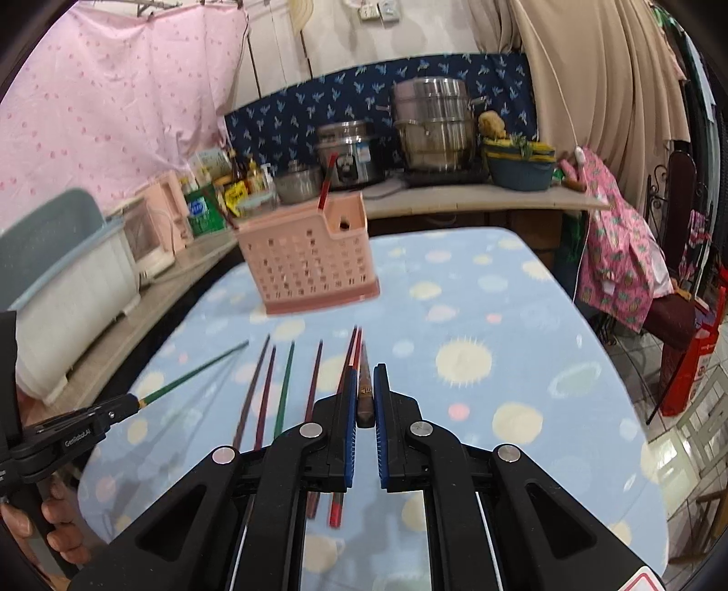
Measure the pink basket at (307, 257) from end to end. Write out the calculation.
True span ≈ 16.0 cm
Opposite edges: (296, 205), (320, 307)
Span in the image = √((320 − 296)² + (307 − 205)²) = 105 px
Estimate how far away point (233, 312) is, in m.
0.467
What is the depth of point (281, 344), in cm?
36.7
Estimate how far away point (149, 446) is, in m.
0.242
